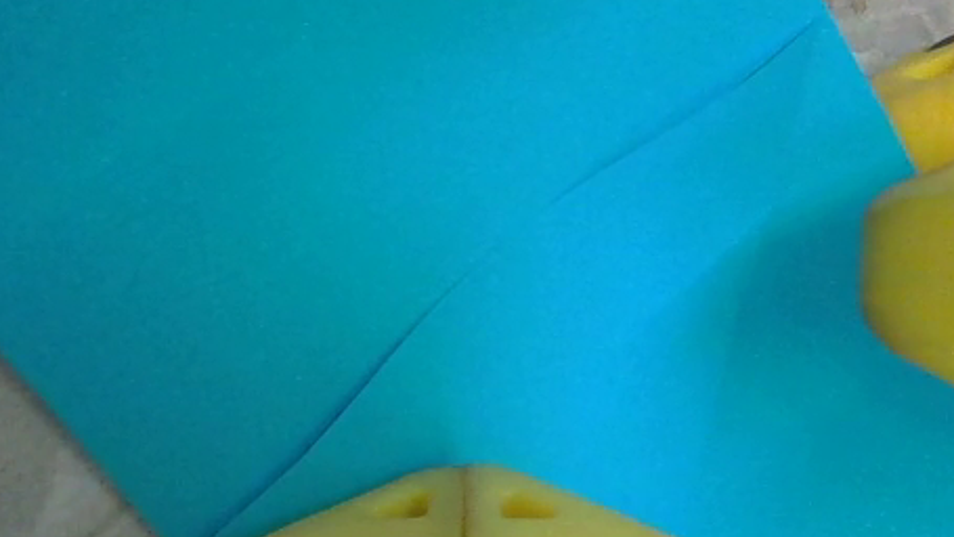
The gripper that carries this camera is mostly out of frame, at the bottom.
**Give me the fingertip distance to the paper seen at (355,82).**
5.0 cm.

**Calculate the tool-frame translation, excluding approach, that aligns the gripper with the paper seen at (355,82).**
1.0 cm left and 4.8 cm up.

